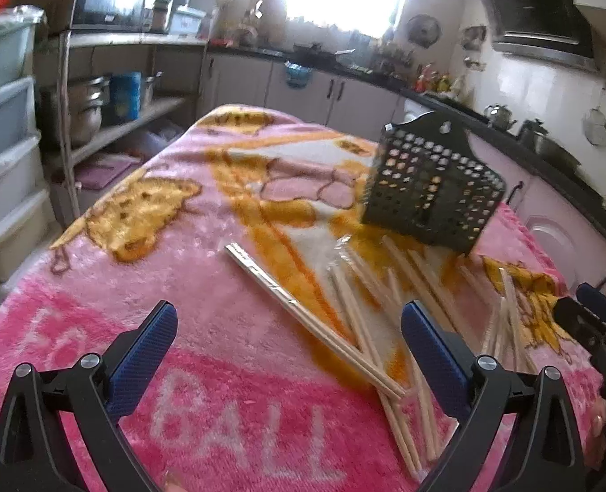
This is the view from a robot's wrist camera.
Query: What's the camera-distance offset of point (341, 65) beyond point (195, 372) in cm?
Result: approximately 135.8 cm
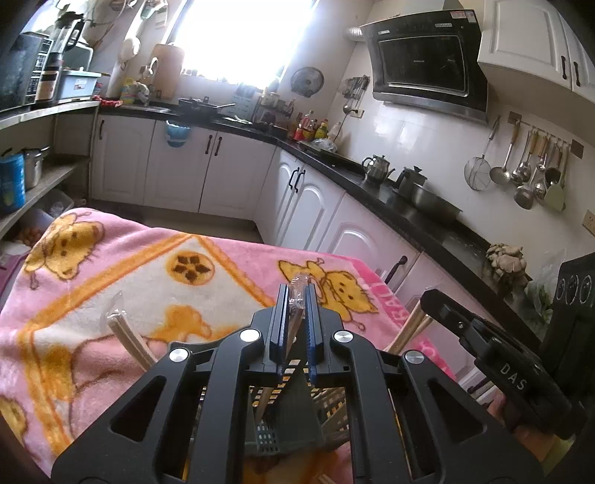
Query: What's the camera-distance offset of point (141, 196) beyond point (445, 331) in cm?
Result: approximately 83.1 cm
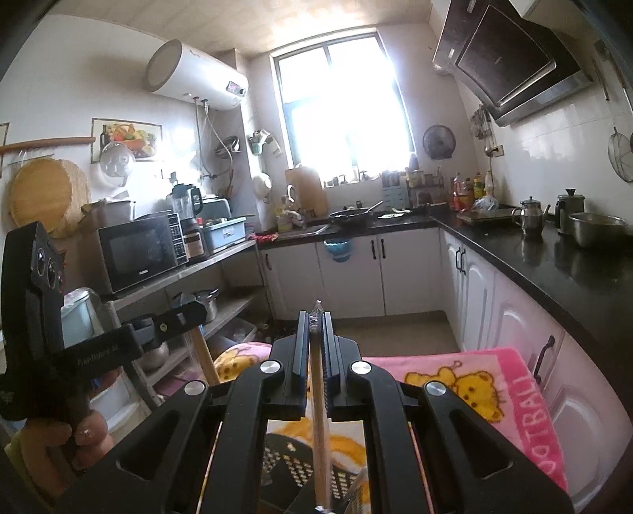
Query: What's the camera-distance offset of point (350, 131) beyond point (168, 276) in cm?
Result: approximately 99.3 cm
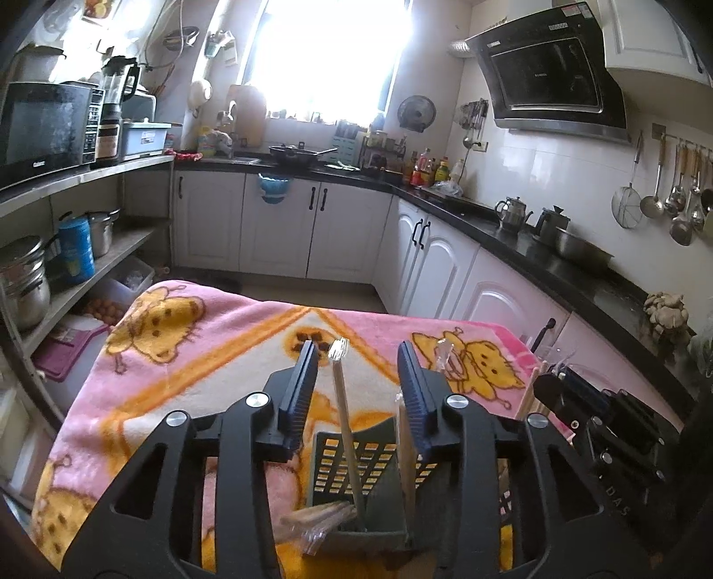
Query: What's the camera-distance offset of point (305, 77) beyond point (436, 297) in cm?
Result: approximately 55.8 cm
